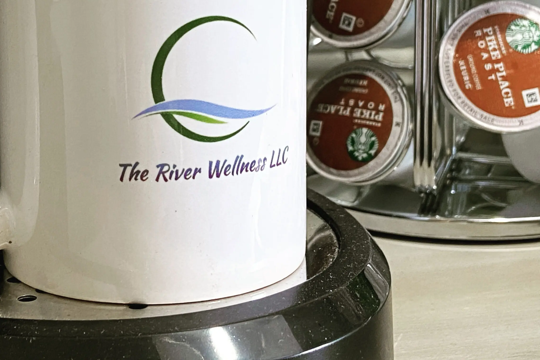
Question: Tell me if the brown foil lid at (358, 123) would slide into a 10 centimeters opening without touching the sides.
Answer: Yes

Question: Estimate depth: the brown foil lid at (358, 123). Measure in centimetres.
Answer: 49.1 centimeters

